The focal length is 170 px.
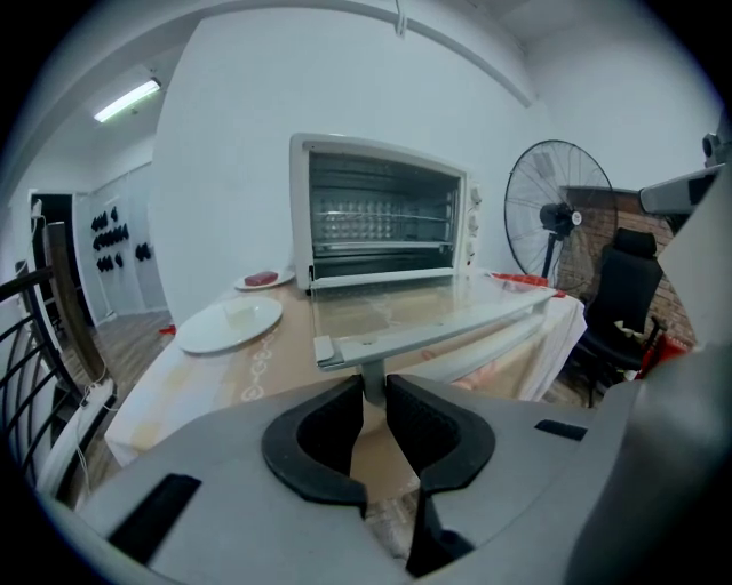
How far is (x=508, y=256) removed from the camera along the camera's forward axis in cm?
100.5

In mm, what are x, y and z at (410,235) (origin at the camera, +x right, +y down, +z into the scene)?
(127, -177, 527)

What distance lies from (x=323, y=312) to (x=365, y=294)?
0.092m

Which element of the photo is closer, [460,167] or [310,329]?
[310,329]

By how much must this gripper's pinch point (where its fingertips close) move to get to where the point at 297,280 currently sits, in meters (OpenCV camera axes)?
(-0.127, -0.072, 0.162)

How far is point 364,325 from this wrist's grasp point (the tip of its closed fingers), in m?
0.107

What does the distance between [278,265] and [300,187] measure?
41.5cm

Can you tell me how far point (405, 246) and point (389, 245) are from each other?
3.7 centimetres

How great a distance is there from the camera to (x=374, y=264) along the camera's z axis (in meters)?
0.343

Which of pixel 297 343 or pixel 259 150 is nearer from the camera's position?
pixel 297 343

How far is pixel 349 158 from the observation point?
0.248m

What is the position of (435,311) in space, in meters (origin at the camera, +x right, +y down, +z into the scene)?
(0.096, 0.029, 0.246)

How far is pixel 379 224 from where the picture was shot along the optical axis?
0.536 metres

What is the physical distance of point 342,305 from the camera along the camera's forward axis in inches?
10.58

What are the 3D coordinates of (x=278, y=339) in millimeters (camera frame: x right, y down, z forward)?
(-105, 56, 181)

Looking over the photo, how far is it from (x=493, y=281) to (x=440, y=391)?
41.2 centimetres

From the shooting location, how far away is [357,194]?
0.469 meters

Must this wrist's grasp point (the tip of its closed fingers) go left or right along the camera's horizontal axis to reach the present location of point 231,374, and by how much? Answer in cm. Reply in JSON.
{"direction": "left", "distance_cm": 13.5}

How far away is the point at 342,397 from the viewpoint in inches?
3.13

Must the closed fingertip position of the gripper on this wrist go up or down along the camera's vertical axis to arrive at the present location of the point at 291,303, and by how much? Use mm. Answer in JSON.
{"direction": "up", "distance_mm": 33}

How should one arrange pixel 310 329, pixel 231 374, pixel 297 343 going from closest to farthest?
pixel 231 374, pixel 297 343, pixel 310 329

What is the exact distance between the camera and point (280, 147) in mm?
446

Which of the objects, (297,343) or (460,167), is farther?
(460,167)

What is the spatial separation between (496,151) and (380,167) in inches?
40.91

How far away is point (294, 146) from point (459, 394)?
32.8cm

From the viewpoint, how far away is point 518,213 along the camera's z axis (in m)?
0.833

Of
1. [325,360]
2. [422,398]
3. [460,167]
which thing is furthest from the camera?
[460,167]
